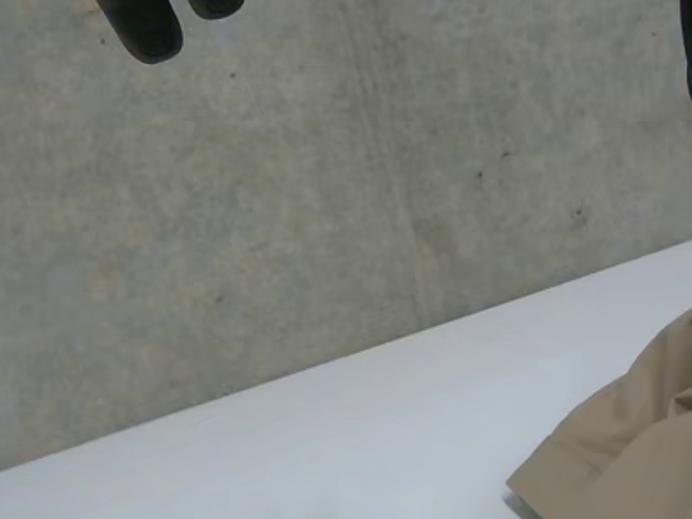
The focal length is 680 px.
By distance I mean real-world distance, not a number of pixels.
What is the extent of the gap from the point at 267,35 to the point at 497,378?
40.6cm

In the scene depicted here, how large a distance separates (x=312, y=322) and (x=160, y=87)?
0.288 meters

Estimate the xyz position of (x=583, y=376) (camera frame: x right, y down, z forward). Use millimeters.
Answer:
(200, 98, 560)

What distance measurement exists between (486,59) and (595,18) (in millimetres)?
148

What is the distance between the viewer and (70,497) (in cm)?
61.7

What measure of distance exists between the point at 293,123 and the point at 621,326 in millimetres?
387

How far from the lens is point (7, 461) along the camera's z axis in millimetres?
712

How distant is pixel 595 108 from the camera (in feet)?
2.527

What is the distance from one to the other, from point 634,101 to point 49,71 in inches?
25.10

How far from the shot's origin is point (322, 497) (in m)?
0.504

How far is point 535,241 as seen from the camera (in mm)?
783

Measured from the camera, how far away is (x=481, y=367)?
2.078 feet

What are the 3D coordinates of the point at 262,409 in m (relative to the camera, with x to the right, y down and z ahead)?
(-0.080, 0.145, 0.685)

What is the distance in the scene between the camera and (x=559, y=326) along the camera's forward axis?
67.2 cm

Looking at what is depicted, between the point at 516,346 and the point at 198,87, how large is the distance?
40.6 centimetres

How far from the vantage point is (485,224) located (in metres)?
0.768

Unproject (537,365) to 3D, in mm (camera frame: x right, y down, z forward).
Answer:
(171, 95, 601)

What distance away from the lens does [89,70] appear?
0.664 m
